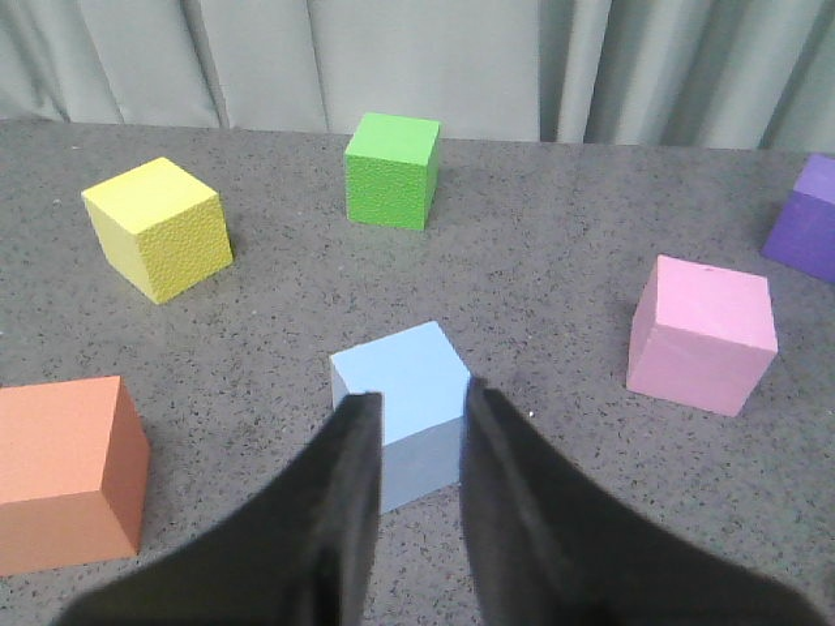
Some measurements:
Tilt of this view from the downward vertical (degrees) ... 44 deg
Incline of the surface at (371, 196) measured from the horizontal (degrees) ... 89 deg
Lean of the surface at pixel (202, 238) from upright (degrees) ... 0 deg
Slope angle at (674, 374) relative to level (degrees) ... 90 deg
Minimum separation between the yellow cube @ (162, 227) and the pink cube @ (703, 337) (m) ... 0.271 m
